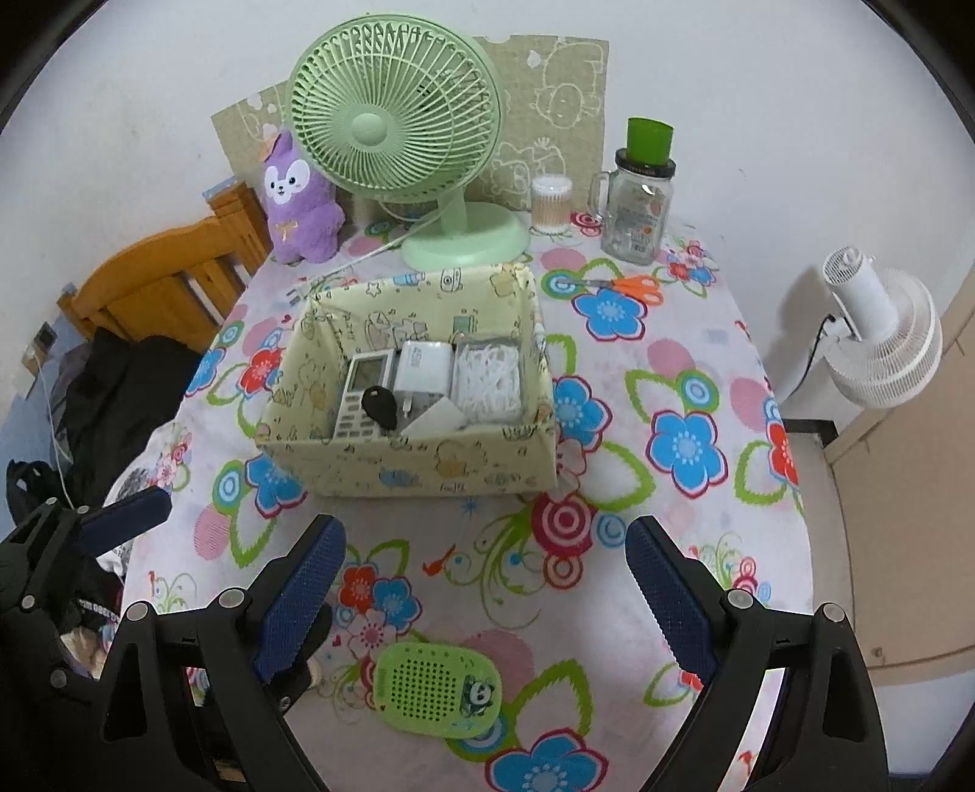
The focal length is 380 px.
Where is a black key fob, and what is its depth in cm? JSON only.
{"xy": [378, 408], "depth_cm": 29.6}
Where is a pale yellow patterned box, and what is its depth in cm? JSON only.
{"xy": [414, 469], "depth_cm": 23.7}
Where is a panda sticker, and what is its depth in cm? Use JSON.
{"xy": [478, 697], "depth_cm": 20.6}
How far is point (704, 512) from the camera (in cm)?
26.4
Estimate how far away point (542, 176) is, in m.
0.433
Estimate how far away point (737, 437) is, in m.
0.295
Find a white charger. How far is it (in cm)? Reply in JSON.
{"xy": [423, 365], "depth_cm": 32.3}
